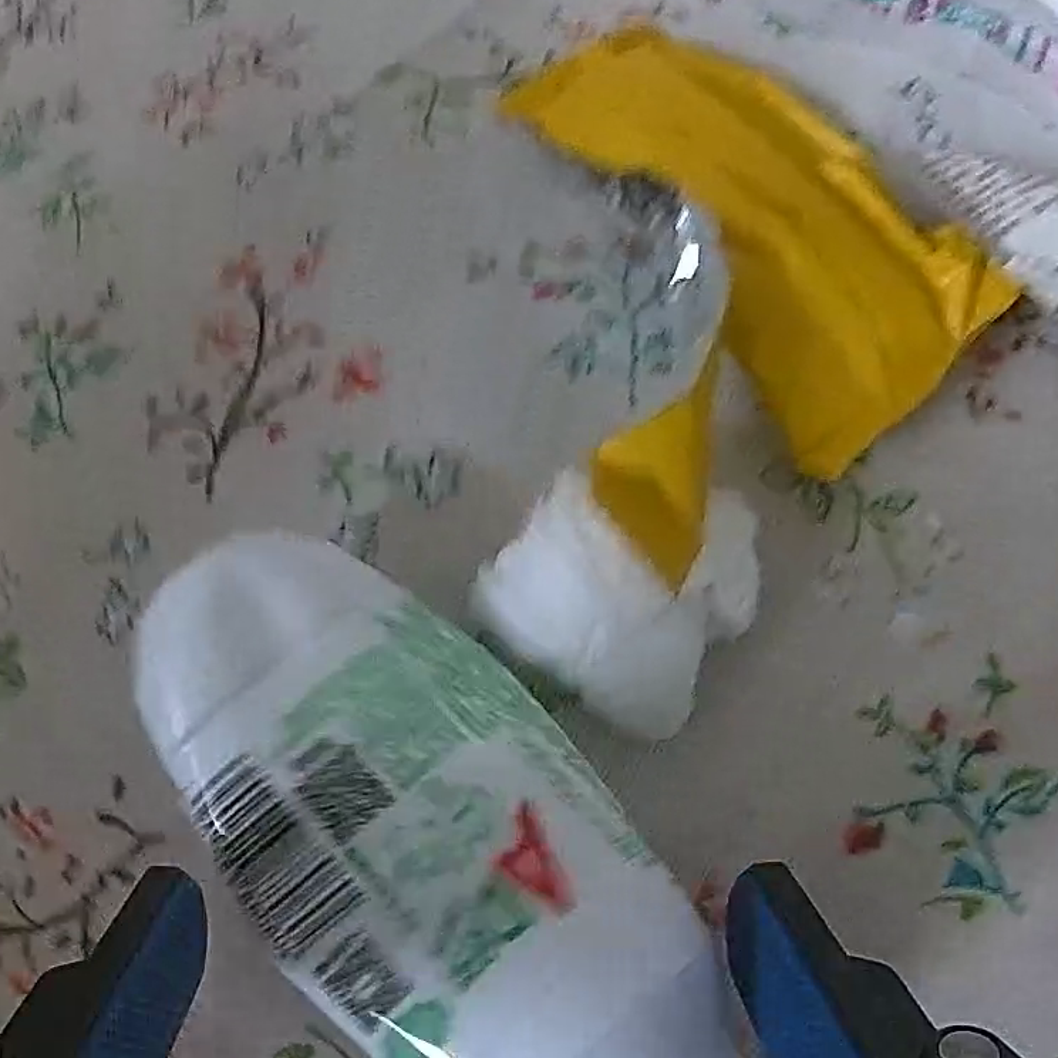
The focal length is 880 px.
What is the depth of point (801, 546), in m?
0.14
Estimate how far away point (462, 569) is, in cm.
14.7
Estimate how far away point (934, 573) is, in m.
0.14
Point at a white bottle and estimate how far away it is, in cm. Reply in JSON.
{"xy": [430, 876], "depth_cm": 10.3}
